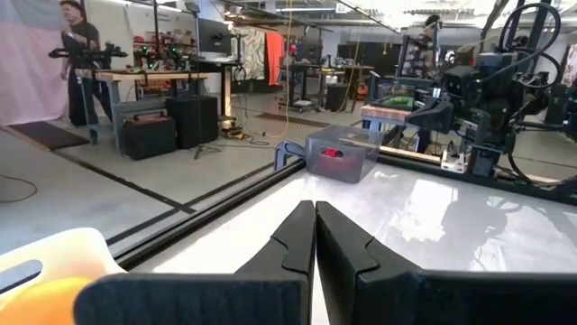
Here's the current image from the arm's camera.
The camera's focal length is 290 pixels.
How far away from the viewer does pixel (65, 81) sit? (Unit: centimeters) 375.5 cm
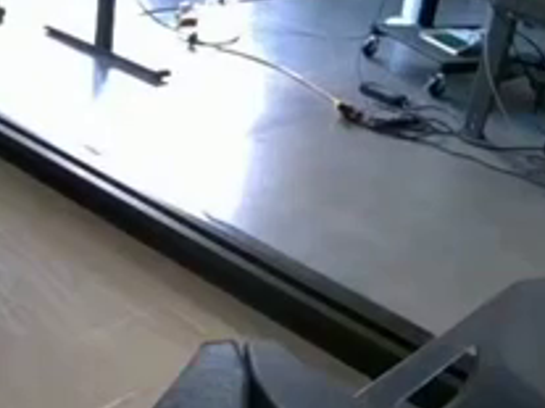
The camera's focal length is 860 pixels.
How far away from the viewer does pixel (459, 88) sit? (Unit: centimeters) 366.4 cm
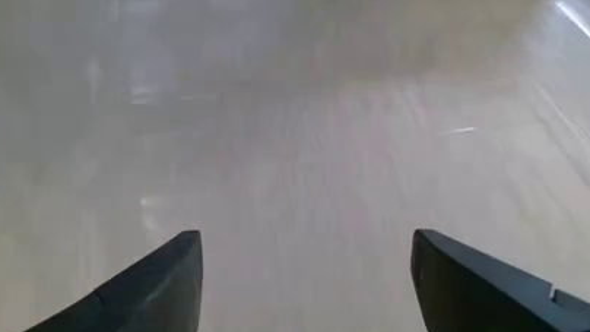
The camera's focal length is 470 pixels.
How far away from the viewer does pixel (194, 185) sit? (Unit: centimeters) 24.9 cm
